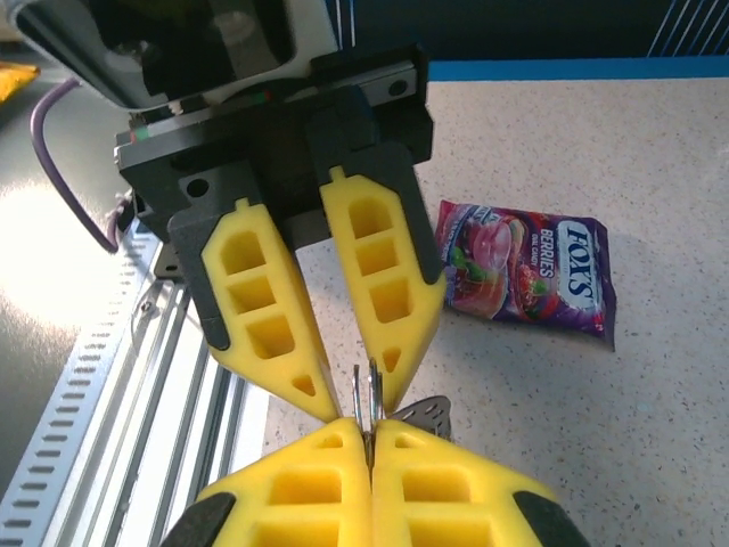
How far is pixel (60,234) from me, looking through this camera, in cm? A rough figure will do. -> Around 45 centimetres.
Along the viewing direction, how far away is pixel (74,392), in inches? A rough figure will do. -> Around 14 inches.
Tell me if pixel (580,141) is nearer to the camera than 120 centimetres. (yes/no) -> Yes.
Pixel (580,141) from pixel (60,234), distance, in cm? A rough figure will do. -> Around 58 centimetres.
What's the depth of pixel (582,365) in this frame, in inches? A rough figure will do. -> Around 14 inches.
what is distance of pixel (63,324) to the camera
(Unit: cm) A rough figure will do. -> Around 39 centimetres.
